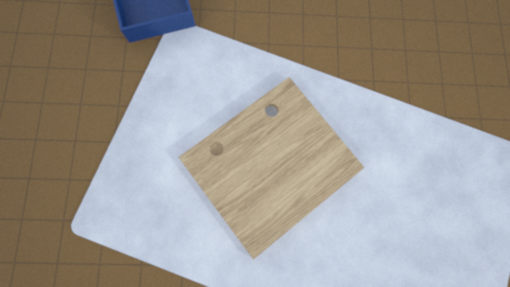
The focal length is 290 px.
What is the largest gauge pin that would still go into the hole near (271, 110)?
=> 1.7 cm
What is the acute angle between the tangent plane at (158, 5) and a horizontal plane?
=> 0°
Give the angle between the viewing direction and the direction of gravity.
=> 11°
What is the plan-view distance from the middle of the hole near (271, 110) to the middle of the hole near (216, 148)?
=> 8.3 cm
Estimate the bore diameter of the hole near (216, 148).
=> 1.7 cm
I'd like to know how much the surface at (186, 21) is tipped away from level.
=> 90°
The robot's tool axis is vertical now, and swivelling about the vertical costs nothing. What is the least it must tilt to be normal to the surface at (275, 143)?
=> 0°
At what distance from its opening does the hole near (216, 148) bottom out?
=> 0.5 cm
